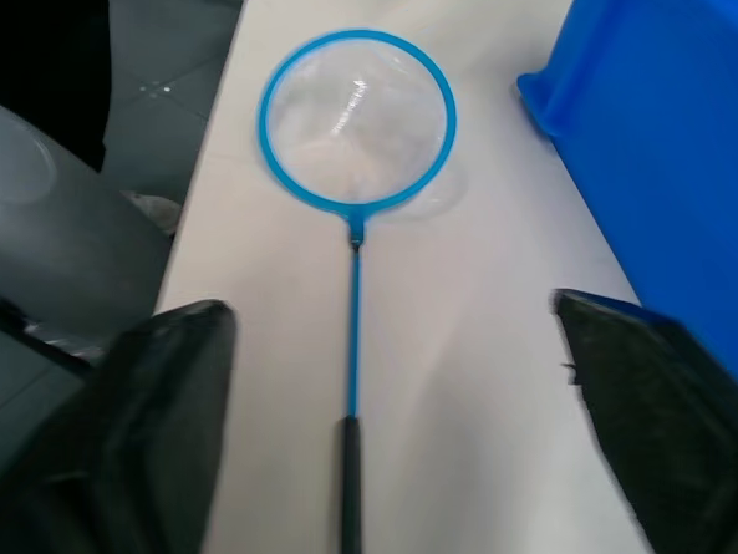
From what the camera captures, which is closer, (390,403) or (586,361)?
(586,361)

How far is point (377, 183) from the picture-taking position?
8.06 inches

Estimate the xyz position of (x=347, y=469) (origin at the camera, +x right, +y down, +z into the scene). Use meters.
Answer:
(-0.006, 0.056, 0.141)

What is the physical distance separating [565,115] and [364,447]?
0.167 meters

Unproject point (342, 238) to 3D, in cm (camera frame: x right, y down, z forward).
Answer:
(-1.0, -1.5, 19.3)

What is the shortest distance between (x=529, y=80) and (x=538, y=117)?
0.081 ft

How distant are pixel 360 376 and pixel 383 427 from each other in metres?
0.018

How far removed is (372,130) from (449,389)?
116 millimetres

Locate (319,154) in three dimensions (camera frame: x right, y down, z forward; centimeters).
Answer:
(-2.1, -5.2, 20.8)

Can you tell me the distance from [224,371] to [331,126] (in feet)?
0.481

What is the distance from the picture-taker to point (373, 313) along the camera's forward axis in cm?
17.5

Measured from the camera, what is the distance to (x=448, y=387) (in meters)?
0.158

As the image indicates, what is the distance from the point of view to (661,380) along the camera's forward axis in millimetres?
67

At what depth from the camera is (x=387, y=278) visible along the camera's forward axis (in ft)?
0.602

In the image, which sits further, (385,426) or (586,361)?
(385,426)

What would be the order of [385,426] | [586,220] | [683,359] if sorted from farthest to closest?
[586,220], [385,426], [683,359]

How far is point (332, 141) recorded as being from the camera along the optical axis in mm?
211

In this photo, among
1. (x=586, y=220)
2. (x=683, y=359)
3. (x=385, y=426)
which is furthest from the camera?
(x=586, y=220)

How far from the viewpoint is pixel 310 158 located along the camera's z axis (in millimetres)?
207

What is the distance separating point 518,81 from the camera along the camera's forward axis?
0.789ft

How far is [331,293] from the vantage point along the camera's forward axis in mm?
178

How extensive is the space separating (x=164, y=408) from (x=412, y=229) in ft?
0.482

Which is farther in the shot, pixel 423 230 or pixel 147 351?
pixel 423 230
